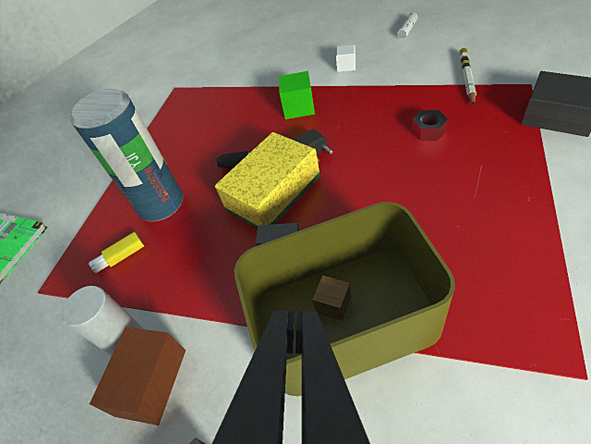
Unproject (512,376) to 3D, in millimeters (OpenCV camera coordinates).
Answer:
(155, 110, 291)

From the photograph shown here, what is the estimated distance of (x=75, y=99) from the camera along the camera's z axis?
636 millimetres

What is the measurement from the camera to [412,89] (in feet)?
1.675

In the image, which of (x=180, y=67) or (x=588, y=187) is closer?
(x=588, y=187)

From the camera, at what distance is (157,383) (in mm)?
304

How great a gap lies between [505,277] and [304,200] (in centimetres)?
19.8

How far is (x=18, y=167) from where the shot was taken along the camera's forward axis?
0.547m

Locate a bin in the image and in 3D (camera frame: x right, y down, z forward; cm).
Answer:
(376, 276), at (7.0, 4.7, 35.2)

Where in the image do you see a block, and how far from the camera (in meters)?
(331,298), 0.320 meters

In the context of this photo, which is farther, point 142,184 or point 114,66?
point 114,66

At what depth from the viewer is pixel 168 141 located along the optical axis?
526mm

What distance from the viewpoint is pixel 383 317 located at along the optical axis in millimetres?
328

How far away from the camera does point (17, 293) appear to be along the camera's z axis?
16.23 inches

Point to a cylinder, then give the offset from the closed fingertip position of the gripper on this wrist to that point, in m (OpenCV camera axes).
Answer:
[97, 317], offset (-0.146, 0.035, 0.156)

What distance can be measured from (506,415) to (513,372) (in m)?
0.032

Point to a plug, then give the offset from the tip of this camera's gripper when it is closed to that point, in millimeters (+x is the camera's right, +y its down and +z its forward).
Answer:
[116, 252], offset (-178, -4, 262)

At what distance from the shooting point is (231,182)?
400mm

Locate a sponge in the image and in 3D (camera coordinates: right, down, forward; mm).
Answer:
(269,180), at (-25, -40, 393)

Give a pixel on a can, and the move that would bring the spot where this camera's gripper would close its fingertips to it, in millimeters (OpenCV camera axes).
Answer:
(127,153), offset (-150, -97, 222)

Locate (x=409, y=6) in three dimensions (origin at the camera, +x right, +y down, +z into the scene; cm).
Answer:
(18.1, -34.0, 64.6)

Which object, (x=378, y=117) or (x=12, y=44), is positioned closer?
(x=378, y=117)

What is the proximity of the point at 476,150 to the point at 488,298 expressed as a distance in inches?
6.84

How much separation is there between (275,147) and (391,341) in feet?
0.758
